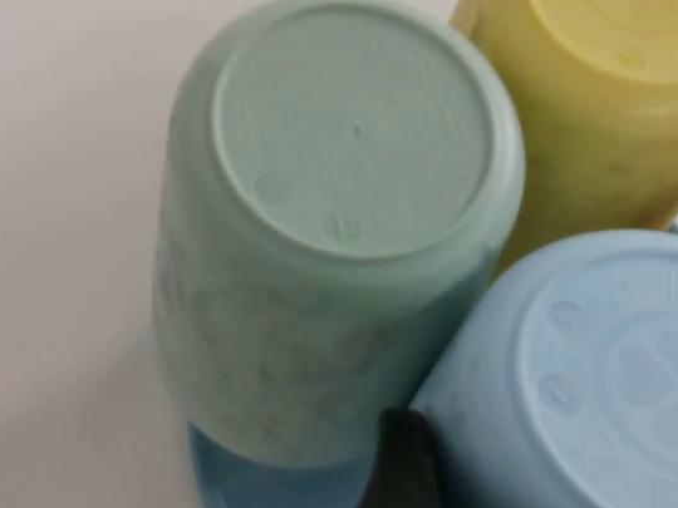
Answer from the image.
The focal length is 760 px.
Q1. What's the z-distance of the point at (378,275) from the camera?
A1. 4.7 inches

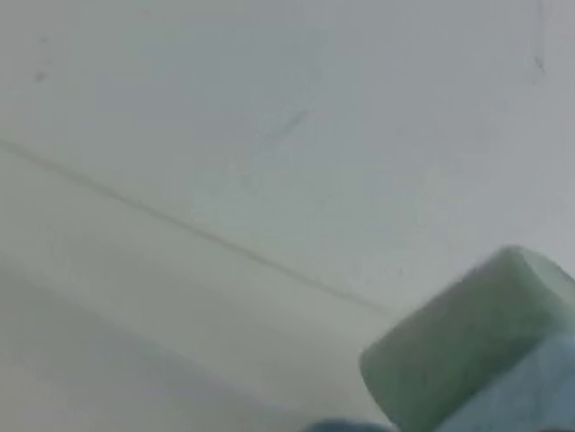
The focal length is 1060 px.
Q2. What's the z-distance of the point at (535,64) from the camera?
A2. 26.4 inches

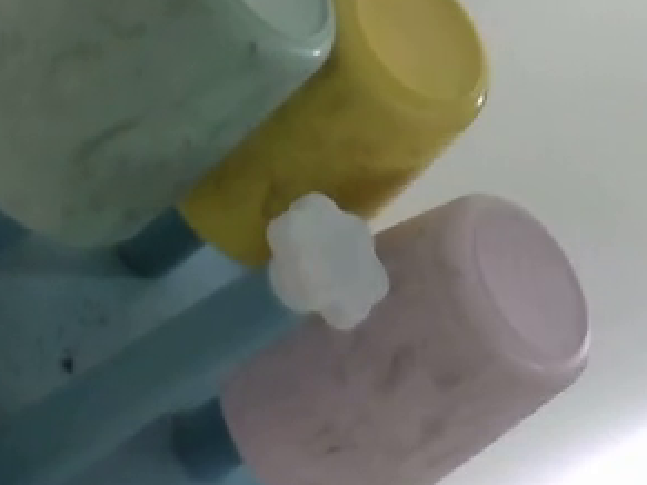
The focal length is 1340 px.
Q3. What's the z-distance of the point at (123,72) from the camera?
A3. 12.8 inches

